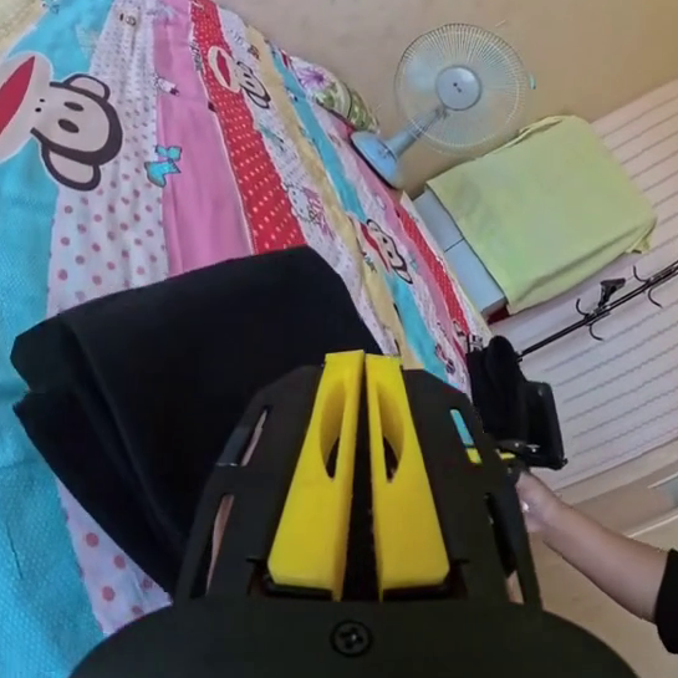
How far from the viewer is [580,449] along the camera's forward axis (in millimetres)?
2107

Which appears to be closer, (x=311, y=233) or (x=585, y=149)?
(x=311, y=233)

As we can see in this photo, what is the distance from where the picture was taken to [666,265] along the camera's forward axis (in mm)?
1666

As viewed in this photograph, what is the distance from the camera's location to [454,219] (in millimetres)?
2070

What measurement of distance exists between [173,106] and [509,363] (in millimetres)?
855

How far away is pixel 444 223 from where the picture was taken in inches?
82.95

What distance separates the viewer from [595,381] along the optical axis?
6.600 ft

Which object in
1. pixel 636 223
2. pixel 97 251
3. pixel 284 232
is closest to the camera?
pixel 97 251

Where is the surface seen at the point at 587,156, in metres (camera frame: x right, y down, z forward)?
(1.533, -1.193, 1.706)

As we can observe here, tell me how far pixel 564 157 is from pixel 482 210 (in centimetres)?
66.5

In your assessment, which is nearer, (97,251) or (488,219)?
(97,251)

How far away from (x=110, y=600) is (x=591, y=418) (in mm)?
2739

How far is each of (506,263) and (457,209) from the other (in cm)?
46.3

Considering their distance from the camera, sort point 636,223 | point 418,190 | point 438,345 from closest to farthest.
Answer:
point 438,345, point 636,223, point 418,190

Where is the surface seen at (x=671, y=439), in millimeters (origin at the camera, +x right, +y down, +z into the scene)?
(2345, 672, 1714)

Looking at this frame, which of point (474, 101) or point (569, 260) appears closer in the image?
point (474, 101)

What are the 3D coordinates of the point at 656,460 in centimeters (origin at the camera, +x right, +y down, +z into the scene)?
(224.4, 82.9, 174.9)

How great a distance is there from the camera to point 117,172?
0.300 metres

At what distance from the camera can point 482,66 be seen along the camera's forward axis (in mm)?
887

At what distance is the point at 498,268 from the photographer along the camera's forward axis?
195.7cm

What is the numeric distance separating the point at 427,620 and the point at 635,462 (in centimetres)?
292.2

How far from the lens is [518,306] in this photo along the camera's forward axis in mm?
2035

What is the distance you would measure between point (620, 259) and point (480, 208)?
95.7 cm
